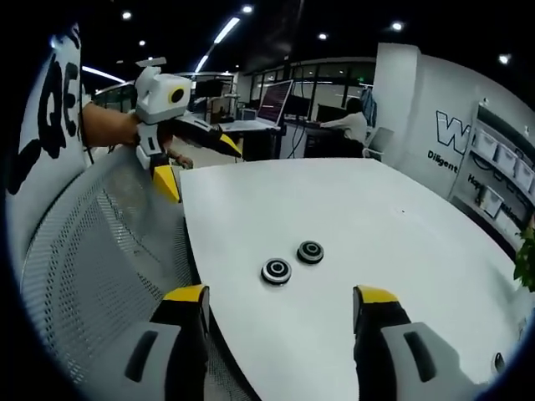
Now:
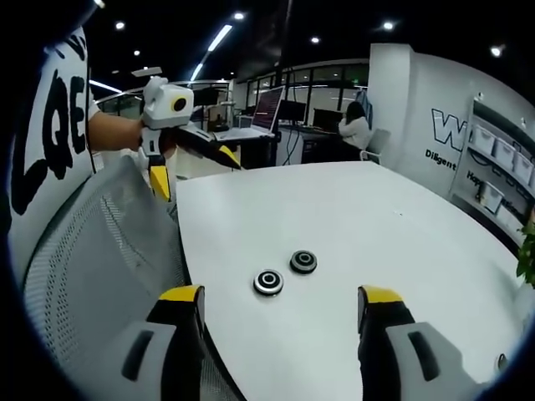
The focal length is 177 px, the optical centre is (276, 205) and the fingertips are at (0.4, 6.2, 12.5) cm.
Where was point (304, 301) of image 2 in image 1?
[311, 291]
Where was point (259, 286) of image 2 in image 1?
[267, 274]
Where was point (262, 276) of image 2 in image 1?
[270, 265]
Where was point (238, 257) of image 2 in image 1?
[245, 247]
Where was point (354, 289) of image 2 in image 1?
[351, 289]
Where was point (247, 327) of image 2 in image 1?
[254, 317]
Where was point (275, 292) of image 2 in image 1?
[282, 282]
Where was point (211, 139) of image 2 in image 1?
[211, 128]
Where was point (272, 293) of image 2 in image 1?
[279, 282]
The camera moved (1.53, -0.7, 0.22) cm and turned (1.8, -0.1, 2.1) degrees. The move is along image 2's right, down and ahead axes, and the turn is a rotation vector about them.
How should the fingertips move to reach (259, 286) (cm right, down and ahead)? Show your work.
In image 1: (267, 274)
Lens distortion: too large to triangulate
Depth ≈ 22.4 cm
Right of the camera ≈ -2.3 cm
Down from the camera ≈ 11.1 cm
Offset = (right, down, depth) − fingertips = (-2.3, 11.1, 22.4) − (0.4, 6.2, 12.5) = (-2.7, 4.9, 9.9) cm
Would closing now pinch that exact spot? no
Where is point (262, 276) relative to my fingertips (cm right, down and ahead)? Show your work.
In image 1: (270, 265)
Lens distortion: small
Corrected for the turn = (270, 265) rotated by (-1.8, 0.1, -2.1) degrees = (273, 271)
Shift in x = 273 − 262 = 11 px
Pixels from centre = 273 − 276 = -3 px
Depth = (focal length × move right − pixels from centre × move ahead) / shift = (177 × 1.53 − (-3) × 0.22) / 11 = (270.81 − (-0.66)) / 11 = 271.47 / 11 = 24.7 cm
Right of the camera ≈ -2.1 cm
Down from the camera ≈ 10.6 cm
Offset = (right, down, depth) − fingertips = (-2.1, 10.6, 24.7) − (0.4, 6.2, 12.5) = (-2.5, 4.4, 12.2) cm
Would closing now pinch that exact spot? no
